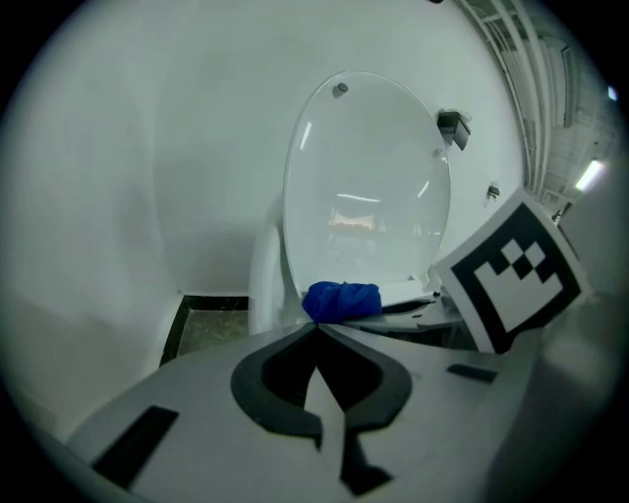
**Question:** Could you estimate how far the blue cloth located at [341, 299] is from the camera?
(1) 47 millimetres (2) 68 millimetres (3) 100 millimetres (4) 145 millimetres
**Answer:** 4

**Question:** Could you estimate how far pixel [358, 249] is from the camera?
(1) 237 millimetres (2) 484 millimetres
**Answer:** 1

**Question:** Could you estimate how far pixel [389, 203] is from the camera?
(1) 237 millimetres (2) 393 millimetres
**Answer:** 1

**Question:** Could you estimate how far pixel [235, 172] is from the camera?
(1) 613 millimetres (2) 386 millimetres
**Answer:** 2

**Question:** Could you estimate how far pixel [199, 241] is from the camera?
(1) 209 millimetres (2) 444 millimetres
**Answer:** 2

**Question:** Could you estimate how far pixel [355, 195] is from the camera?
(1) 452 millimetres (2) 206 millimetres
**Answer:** 2

